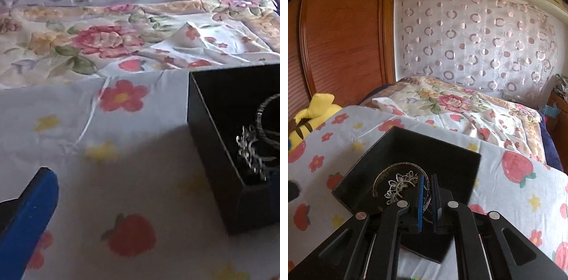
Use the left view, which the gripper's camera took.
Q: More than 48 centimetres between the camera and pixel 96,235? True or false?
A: False.
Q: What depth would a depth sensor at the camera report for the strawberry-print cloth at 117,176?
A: Approx. 24.6 centimetres.
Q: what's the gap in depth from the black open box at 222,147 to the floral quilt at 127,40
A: Approx. 83.4 centimetres.
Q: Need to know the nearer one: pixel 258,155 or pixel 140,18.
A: Pixel 258,155.
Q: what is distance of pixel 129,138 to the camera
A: Approx. 27.7 centimetres.
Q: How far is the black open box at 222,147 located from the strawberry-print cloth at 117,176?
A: Approx. 9.6 centimetres.
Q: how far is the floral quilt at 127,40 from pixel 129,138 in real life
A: Approx. 82.0 centimetres.
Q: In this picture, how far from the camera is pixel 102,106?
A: Approx. 31.2 centimetres.
